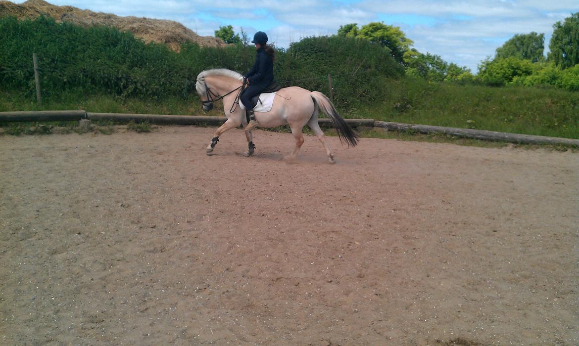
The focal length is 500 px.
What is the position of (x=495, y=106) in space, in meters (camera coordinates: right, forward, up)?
(6.21, 15.19, 2.01)

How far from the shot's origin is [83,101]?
41.2 feet

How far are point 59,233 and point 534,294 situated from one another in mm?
5127

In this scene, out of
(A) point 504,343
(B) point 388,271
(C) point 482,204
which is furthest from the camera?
(C) point 482,204

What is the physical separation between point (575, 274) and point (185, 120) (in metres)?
9.07

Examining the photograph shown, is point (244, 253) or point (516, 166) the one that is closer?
point (244, 253)

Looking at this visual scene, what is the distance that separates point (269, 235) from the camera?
5.95m

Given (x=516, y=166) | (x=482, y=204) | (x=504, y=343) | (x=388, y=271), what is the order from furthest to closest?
(x=516, y=166), (x=482, y=204), (x=388, y=271), (x=504, y=343)

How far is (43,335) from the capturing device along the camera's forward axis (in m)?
4.07

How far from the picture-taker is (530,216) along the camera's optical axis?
6941mm

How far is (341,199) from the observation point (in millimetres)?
7008

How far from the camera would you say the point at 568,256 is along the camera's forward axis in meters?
5.83

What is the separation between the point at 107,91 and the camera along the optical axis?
13.1 metres

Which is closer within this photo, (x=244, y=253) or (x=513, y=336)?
(x=513, y=336)

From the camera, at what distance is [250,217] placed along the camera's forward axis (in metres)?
6.38

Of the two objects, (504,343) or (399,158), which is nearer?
(504,343)

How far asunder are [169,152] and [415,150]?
524cm

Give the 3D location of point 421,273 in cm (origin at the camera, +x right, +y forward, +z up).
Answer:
(141, 538, -107)

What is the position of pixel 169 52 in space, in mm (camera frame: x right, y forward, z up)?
(-3607, 15141, 3637)

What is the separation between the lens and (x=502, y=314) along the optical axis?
186 inches

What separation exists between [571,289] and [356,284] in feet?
7.27

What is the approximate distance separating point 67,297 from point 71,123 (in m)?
7.24

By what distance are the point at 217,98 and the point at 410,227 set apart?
520 centimetres
